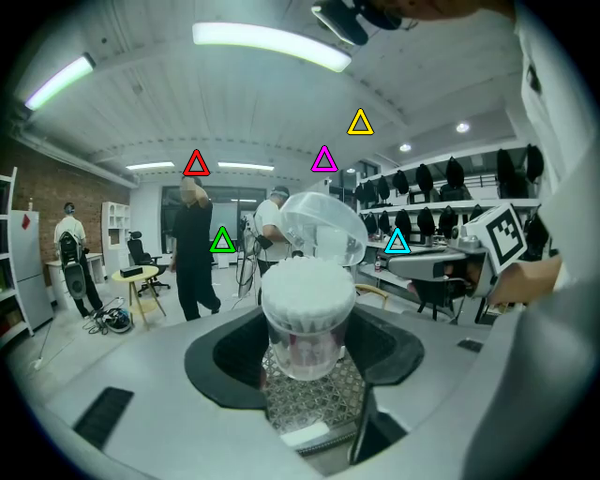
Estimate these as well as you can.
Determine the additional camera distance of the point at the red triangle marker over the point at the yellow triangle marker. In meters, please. Approximately 1.14 metres.
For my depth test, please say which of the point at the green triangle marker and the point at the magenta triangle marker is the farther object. Looks like the point at the green triangle marker.
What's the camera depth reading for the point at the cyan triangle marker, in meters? I'd estimate 1.39 metres.
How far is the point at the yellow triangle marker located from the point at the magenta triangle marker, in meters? Roughly 1.46 metres.
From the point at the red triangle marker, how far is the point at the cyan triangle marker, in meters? Looks like 4.51 metres.
